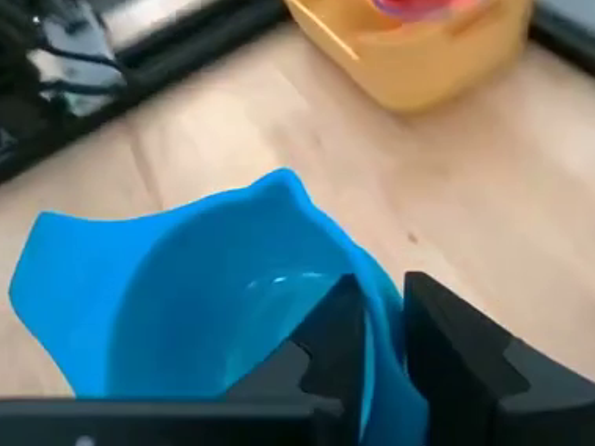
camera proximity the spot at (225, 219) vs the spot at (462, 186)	The spot at (225, 219).
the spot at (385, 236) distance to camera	0.31 m.
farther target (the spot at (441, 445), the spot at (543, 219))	The spot at (543, 219).
